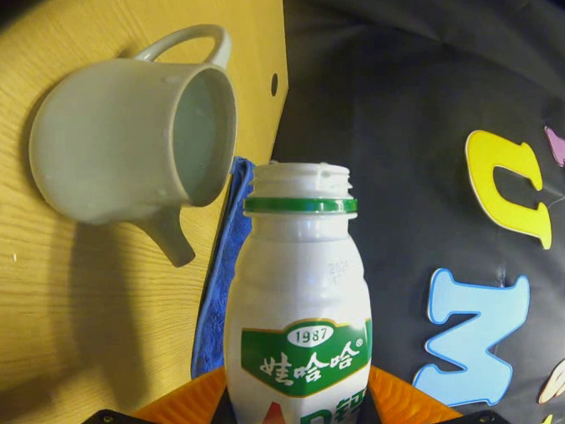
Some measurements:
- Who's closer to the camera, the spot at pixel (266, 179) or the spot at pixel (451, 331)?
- the spot at pixel (266, 179)
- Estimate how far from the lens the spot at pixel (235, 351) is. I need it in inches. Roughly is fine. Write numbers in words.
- three inches
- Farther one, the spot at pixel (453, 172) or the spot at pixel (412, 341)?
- the spot at pixel (453, 172)
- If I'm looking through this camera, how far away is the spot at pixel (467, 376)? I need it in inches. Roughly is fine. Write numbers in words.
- fourteen inches
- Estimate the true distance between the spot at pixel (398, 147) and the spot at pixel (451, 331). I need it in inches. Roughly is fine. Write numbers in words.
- seventeen inches
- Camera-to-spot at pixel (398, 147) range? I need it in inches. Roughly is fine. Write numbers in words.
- twenty-one inches
